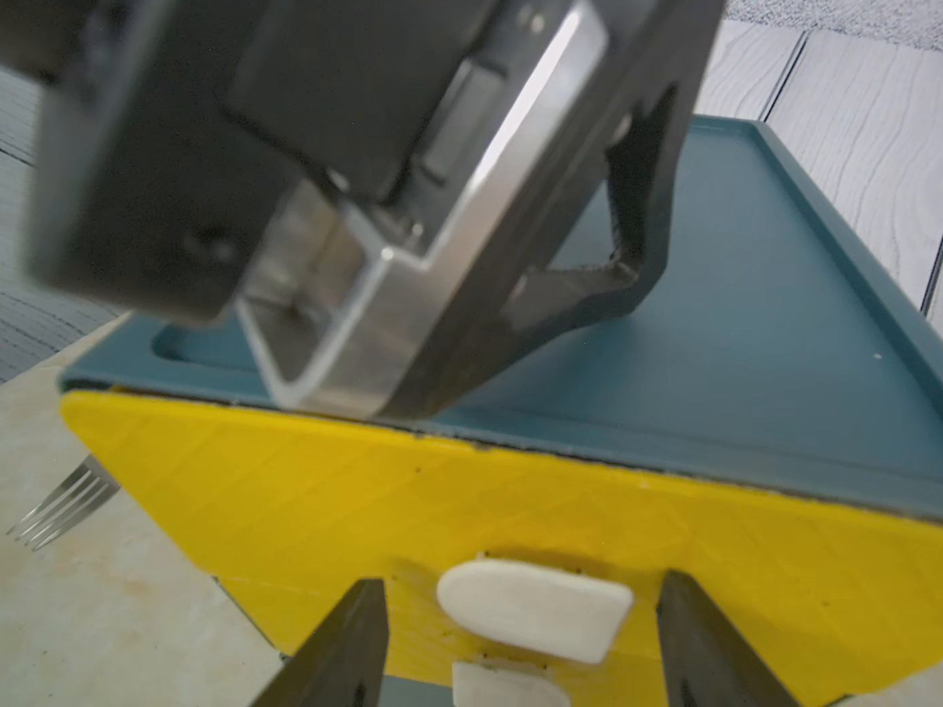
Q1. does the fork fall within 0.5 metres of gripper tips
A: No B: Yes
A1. B

